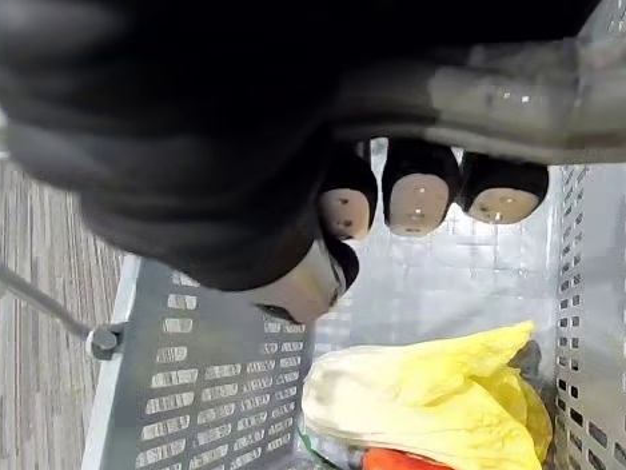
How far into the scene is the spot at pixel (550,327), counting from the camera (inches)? 12.4 inches.
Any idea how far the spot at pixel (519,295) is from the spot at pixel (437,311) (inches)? 2.8 inches.
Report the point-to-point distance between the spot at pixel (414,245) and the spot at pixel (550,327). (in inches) 5.3 inches.
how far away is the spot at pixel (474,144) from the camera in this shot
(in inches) 2.7 inches.
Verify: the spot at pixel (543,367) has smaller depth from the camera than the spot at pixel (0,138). No.
